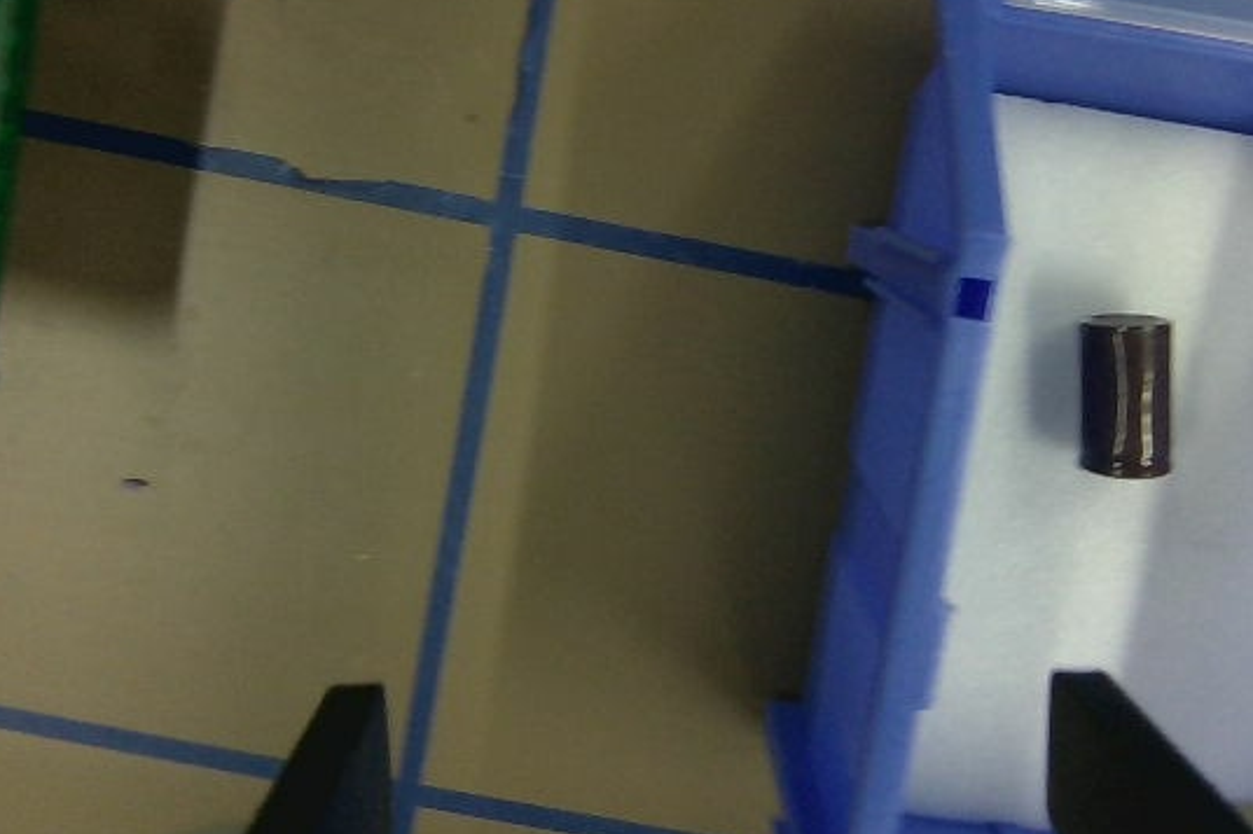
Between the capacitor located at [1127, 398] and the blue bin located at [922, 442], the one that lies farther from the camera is the capacitor.
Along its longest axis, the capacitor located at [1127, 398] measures 6 cm.
